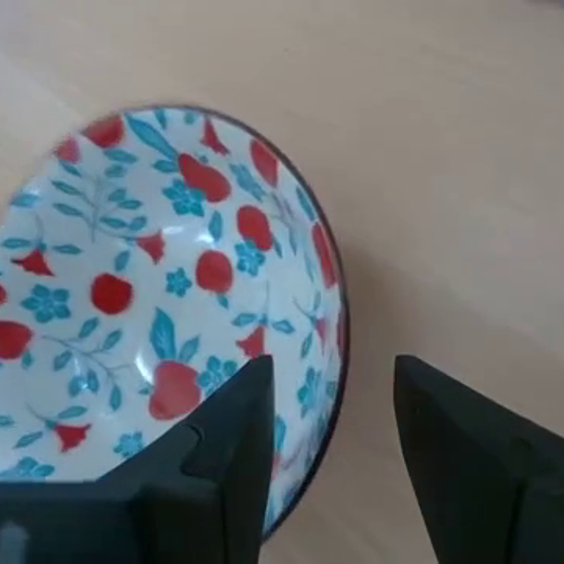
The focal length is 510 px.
- hand-frame displacement to the top floral bowl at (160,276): Left by 4.9 cm, up by 0.3 cm, forward by 5.2 cm.
